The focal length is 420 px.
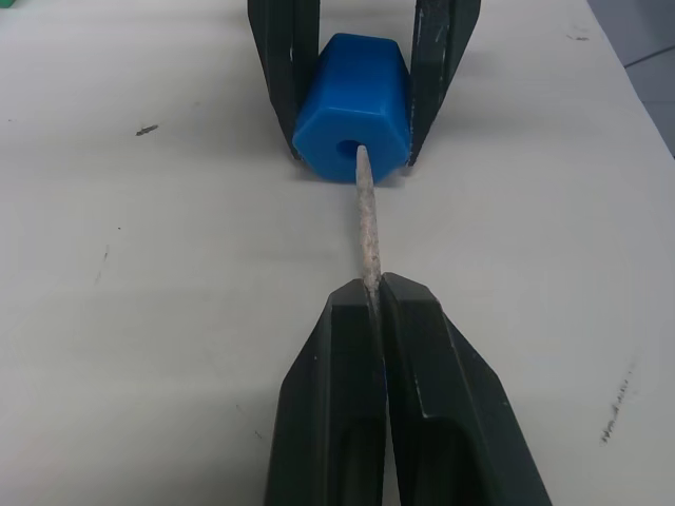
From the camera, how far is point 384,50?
0.359 ft

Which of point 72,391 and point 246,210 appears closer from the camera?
point 72,391

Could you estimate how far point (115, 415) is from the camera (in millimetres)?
97

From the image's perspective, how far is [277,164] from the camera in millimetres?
129

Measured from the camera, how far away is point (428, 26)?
10.1cm

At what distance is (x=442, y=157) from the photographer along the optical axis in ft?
0.422

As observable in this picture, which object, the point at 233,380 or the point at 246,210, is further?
the point at 246,210

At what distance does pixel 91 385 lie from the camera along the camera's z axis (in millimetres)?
101

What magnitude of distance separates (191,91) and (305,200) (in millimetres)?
64

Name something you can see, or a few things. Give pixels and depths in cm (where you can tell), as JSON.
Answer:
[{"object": "small blue plastic cube", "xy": [354, 109], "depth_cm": 9.9}, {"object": "thin dark-blue lace", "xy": [366, 215]}]

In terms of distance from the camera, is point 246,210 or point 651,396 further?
point 246,210

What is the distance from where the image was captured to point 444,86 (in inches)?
4.17

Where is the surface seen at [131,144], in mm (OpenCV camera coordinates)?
(-68, -35, 137)

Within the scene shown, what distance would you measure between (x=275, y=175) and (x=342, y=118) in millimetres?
35

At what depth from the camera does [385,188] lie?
124 millimetres

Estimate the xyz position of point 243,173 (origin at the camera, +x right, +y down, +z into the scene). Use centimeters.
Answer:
(-2.9, -2.4, 12.8)

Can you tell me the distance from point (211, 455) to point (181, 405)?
0.045 ft
